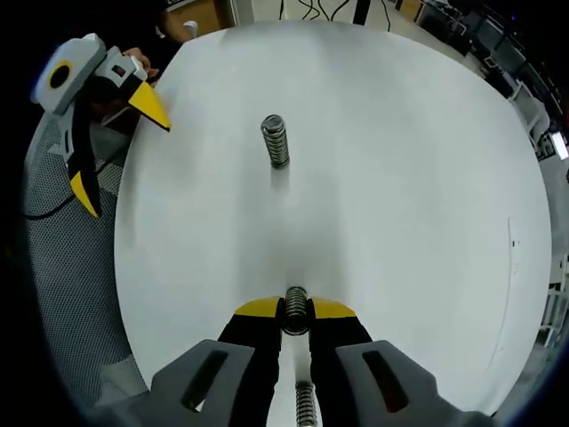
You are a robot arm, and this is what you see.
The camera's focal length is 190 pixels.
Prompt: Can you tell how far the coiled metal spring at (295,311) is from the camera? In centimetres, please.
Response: 10.5 cm

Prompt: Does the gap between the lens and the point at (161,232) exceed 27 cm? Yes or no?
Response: no

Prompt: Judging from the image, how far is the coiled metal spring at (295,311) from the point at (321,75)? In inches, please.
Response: 9.9 in

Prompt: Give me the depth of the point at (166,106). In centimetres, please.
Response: 18.4 cm

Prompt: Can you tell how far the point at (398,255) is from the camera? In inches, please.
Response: 5.7 in

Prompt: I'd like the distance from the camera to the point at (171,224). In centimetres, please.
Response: 15.4 cm

